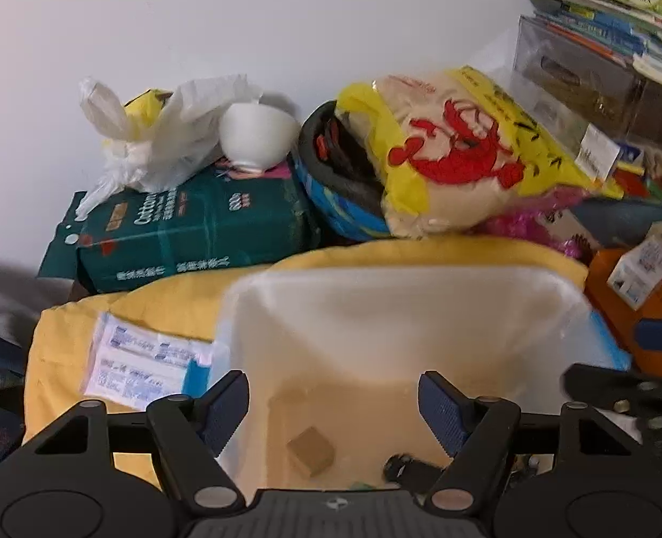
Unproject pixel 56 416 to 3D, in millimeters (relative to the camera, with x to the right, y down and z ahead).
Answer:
(-260, 135, 294)

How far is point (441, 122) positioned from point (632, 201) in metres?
0.269

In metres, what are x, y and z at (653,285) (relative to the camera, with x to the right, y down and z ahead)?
(0.319, 0.012, 0.301)

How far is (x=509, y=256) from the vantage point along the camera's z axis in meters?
0.378

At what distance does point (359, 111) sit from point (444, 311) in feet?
0.858

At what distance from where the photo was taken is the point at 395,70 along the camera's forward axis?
510mm

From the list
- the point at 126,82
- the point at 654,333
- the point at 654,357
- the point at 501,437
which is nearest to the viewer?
the point at 501,437

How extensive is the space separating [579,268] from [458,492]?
0.379 meters

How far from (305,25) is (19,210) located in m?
0.534

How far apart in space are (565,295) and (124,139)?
41.1 centimetres

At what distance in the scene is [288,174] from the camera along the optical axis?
0.471 m

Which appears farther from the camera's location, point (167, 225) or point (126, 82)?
point (126, 82)

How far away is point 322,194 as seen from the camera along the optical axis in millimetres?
439

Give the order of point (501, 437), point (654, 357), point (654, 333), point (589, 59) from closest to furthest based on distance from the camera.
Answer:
point (501, 437) < point (654, 333) < point (654, 357) < point (589, 59)

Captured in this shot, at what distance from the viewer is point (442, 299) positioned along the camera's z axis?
0.975 ft

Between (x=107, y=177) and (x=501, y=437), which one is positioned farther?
(x=107, y=177)

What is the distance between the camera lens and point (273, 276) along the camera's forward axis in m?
0.277

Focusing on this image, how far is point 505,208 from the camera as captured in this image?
1.261 feet

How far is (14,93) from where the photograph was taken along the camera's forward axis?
0.391 meters

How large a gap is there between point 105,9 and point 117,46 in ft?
0.187

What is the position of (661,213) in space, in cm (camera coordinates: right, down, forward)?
(43.3, -8.0, 39.0)

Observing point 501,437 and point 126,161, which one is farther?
point 126,161

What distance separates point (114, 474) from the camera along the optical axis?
0.059 m
